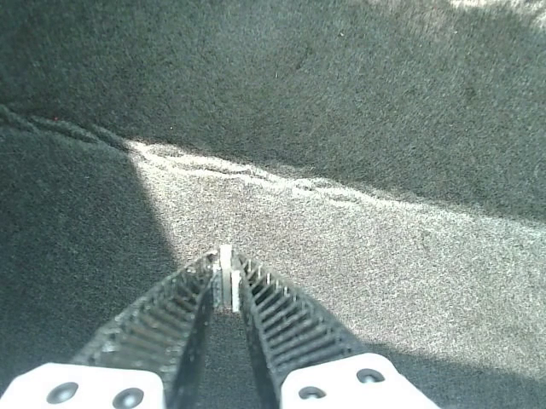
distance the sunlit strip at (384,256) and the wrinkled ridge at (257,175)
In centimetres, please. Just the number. 8.3
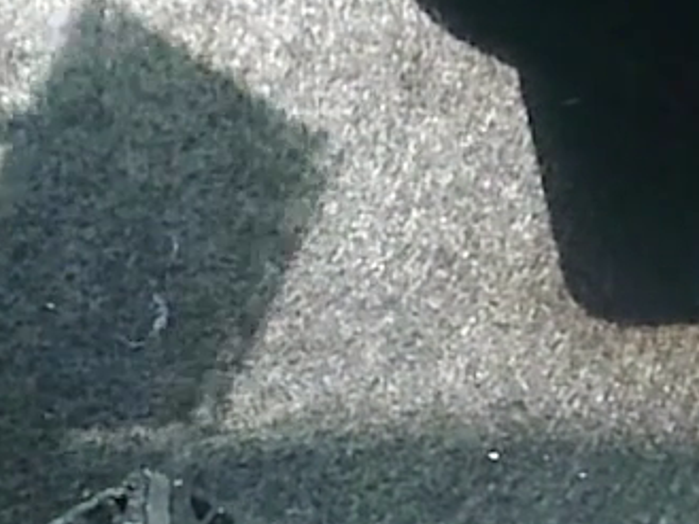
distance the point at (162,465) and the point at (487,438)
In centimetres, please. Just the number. 4.5
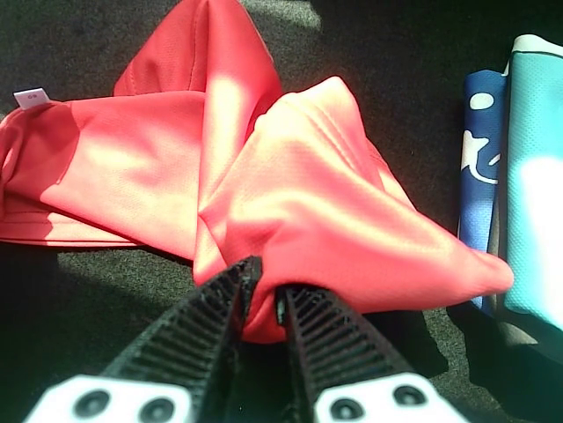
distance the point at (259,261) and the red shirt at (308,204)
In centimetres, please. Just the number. 2.6
